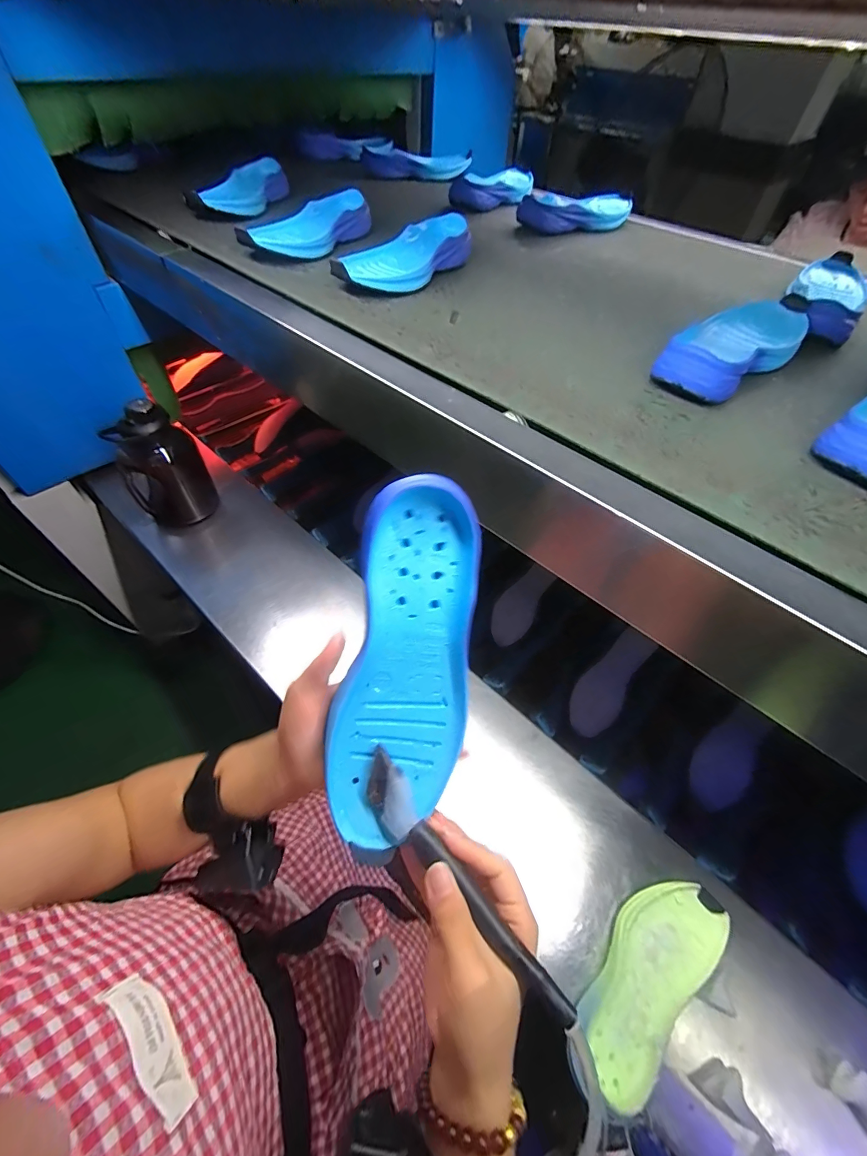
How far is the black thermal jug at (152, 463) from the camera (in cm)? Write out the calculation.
Edges: (127, 403), (195, 525)
True size ~ 25.8 cm
Apparent size = sqrt((195 - 127)**2 + (525 - 403)**2) = 140 px
Focal length ~ 420 px
Depth = focal length * true size / apparent size = 420 * 25.8 / 140 = 77.4 cm
